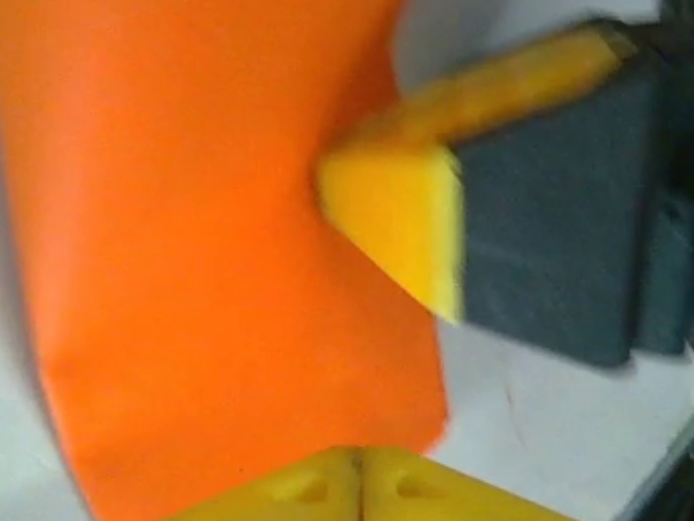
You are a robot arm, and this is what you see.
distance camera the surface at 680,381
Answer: About 39.5 cm.
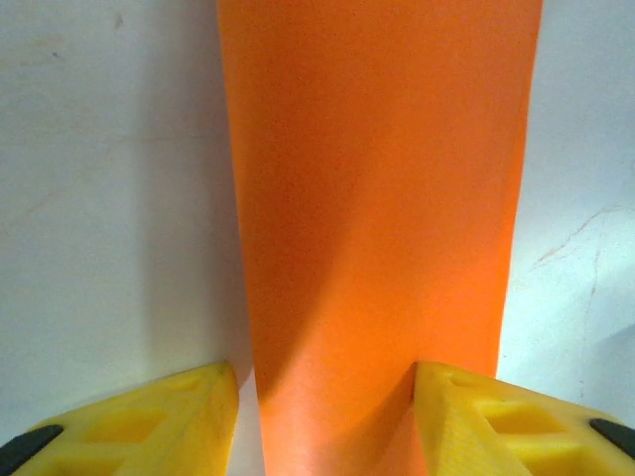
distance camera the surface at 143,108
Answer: About 6.8 cm.
